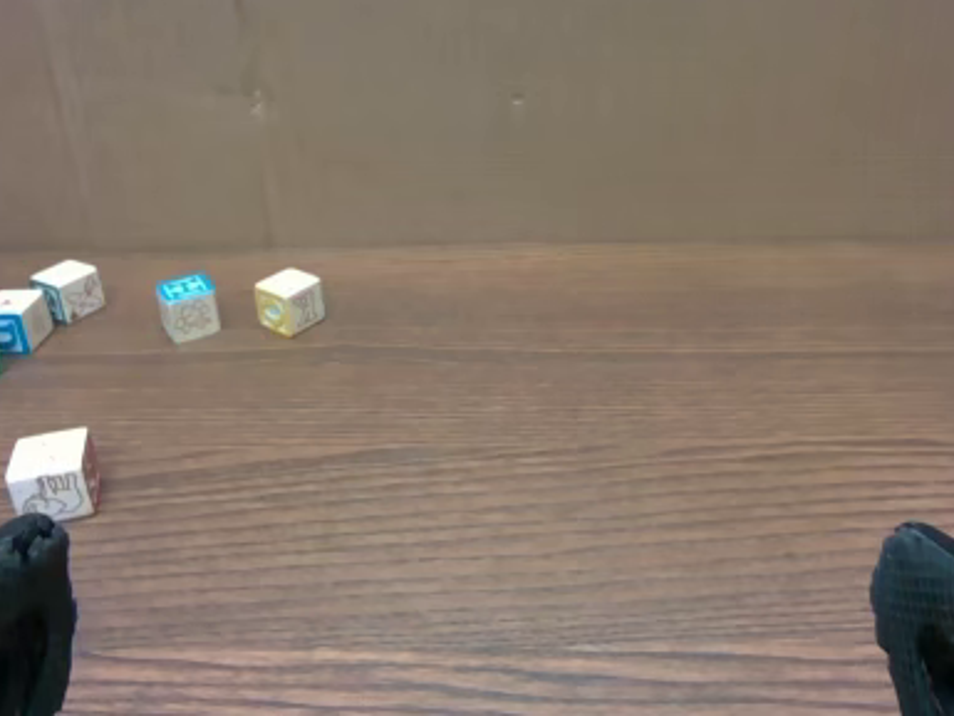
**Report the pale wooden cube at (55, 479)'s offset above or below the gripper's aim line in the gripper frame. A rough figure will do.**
16cm down.

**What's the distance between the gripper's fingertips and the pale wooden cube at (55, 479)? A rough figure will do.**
Approx. 33cm.

